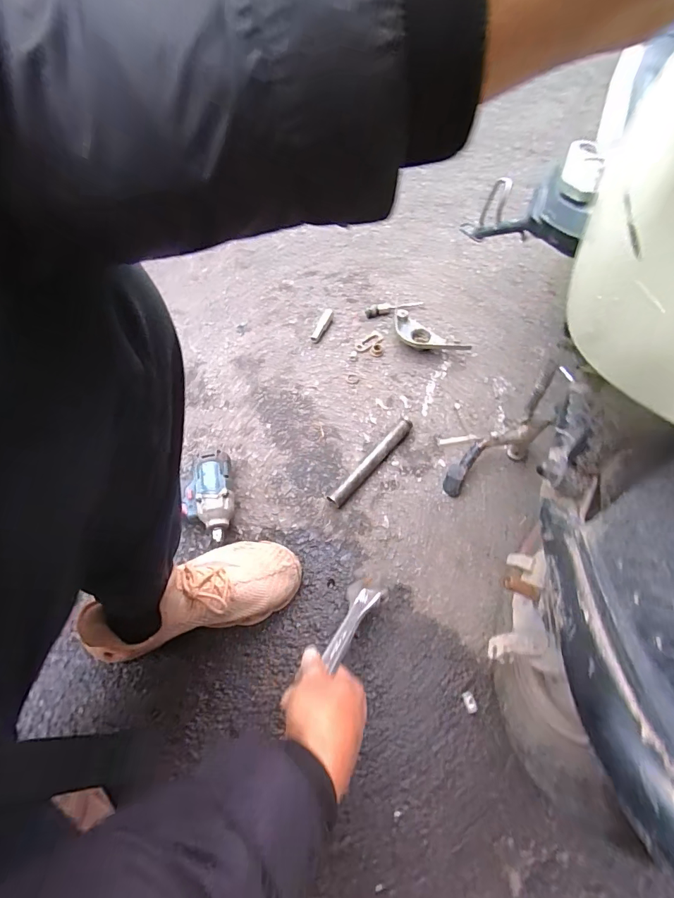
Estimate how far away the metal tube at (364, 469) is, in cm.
68.9
